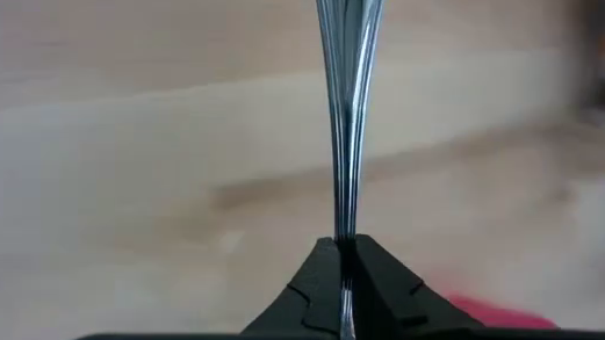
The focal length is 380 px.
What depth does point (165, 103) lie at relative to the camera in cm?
15.6

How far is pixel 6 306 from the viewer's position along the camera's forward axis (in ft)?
0.474

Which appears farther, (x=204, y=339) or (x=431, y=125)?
(x=431, y=125)

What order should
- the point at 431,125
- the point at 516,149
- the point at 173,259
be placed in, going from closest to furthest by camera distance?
1. the point at 173,259
2. the point at 431,125
3. the point at 516,149

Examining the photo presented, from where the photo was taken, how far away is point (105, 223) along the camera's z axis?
0.502 feet

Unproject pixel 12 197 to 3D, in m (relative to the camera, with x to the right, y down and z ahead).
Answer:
(-0.110, 0.011, 0.142)

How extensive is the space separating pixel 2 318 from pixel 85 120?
8.5cm

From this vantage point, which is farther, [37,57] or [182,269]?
[182,269]

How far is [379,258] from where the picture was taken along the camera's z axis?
9.0 cm

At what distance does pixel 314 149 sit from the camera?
7.06 inches

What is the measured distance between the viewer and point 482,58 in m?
0.205

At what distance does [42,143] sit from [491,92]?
21.7 centimetres

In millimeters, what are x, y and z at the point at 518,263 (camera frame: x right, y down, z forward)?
(135, 59, 231)

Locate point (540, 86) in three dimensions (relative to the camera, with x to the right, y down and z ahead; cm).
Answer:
(14.0, -4.9, 22.1)

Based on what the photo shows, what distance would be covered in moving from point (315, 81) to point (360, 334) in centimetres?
12.4

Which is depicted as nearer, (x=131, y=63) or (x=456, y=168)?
(x=131, y=63)

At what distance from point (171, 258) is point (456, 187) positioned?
0.504ft

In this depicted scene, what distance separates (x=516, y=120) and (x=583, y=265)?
0.121 m

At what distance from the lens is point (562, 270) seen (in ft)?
0.804

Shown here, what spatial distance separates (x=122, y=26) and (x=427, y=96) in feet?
0.474

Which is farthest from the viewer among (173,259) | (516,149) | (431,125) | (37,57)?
(516,149)

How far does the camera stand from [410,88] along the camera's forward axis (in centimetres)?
19.3

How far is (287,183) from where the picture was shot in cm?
17.7
